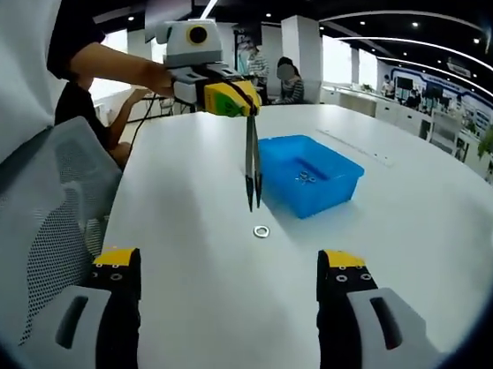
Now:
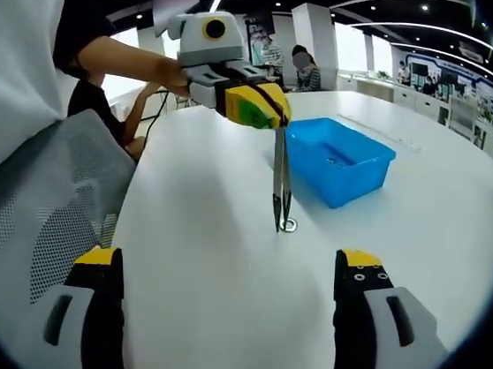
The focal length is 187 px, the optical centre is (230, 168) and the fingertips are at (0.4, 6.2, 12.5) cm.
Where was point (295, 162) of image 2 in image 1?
[269, 175]
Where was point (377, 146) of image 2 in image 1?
[347, 163]
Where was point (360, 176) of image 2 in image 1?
[329, 189]
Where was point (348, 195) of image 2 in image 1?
[317, 207]
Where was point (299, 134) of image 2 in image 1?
[275, 150]
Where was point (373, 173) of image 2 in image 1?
[342, 188]
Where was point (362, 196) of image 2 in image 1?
[330, 208]
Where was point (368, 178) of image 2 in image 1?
[337, 192]
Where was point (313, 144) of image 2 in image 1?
[287, 159]
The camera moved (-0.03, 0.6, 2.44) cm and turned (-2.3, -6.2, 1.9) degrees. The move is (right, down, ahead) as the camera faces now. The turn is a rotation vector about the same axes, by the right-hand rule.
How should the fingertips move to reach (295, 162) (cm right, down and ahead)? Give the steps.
In image 1: (269, 175)
Lens distortion: small
Without the rotation = (269, 175) rotated by (2.3, 6.2, -1.9) degrees = (291, 166)
Disparity in x = 291 − 295 = -4 px, too small to triangulate
Estimated depth ≈ 25.9 cm
Right of the camera ≈ 9.3 cm
Down from the camera ≈ -0.8 cm
From the fingertips = (right, down, depth) − fingertips = (9.3, -0.8, 25.9) − (0.4, 6.2, 12.5) = (8.9, -7.0, 13.4) cm
Would the fingertips close on that exact spot? no
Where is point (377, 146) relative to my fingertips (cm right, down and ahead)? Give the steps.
In image 1: (347, 163)
Lens distortion: too large to triangulate
Estimated depth ≈ 20.4 cm
Right of the camera ≈ 20.9 cm
Down from the camera ≈ -3.1 cm
From the fingertips = (right, down, depth) − fingertips = (20.9, -3.1, 20.4) − (0.4, 6.2, 12.5) = (20.5, -9.3, 7.9) cm
Would the fingertips close on that exact spot? no
